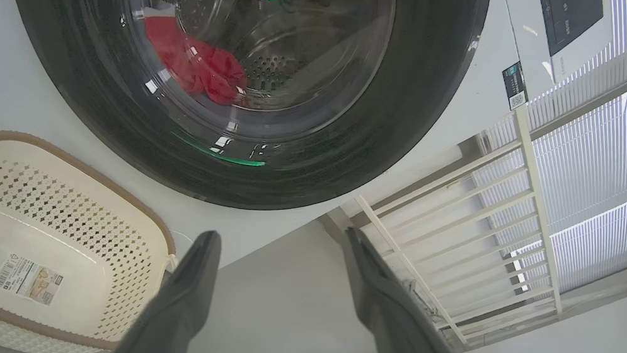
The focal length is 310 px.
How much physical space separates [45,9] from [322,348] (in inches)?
39.62

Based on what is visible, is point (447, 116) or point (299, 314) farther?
point (299, 314)

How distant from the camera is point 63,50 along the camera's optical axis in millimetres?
305

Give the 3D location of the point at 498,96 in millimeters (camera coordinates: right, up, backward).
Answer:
(240, 102, -424)

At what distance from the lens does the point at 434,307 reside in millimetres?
2202

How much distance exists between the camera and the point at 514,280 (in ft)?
7.139

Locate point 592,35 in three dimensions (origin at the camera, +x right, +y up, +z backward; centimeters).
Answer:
(34.1, 17.2, -39.9)

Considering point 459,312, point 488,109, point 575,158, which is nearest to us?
point 488,109

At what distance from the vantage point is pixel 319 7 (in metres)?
0.390

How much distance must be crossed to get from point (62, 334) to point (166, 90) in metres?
0.295

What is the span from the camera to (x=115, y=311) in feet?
1.389

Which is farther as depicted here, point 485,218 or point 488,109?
point 485,218

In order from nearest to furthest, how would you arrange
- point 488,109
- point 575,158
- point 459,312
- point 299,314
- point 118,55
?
point 118,55 < point 488,109 < point 299,314 < point 575,158 < point 459,312

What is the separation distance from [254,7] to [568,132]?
1.739 metres

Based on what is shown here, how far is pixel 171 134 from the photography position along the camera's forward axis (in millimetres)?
377

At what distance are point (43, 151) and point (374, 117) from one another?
1.389 feet

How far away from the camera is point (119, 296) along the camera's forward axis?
0.444 meters

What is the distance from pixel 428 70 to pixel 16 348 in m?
0.562

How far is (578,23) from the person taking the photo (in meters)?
0.386

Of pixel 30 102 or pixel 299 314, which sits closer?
pixel 30 102

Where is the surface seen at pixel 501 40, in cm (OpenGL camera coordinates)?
(21.9, 15.8, -38.3)

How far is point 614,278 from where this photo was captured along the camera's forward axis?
236.5 cm

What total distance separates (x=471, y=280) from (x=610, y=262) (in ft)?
3.628
